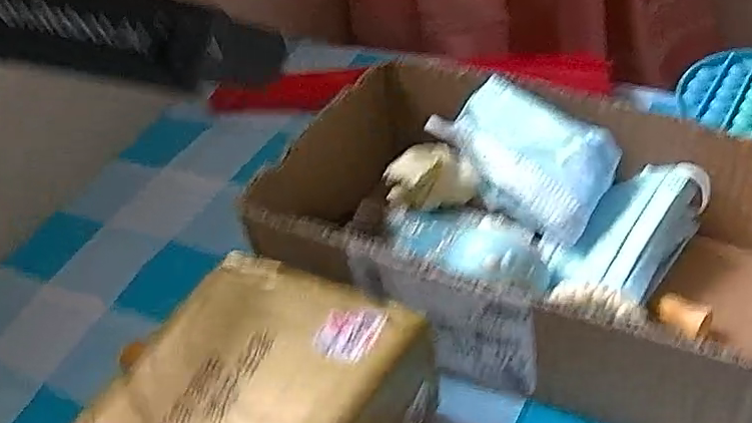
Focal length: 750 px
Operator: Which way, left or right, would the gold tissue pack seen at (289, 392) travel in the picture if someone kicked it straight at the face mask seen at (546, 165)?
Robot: Right
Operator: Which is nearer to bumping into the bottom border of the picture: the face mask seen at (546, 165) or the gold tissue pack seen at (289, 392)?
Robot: The gold tissue pack
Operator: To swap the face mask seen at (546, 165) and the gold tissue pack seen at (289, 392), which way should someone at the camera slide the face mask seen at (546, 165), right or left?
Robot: Left
